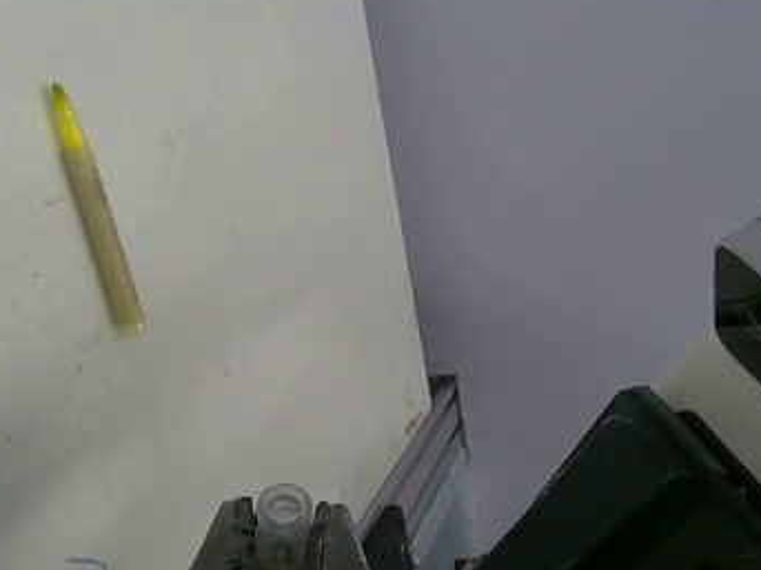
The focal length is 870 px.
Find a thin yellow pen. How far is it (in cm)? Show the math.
Position in the image: (125, 309)
Edge pixels: (55, 84), (133, 331)
Apparent span = √((133 - 55)² + (331 - 84)²) = 259 px
Real span ≈ 10.3 cm
Distance = focal length · real span / apparent span = 870 · 10.3 / 259 = 34.6 cm
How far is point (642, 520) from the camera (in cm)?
19.4
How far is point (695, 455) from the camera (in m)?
0.195
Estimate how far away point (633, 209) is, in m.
0.698
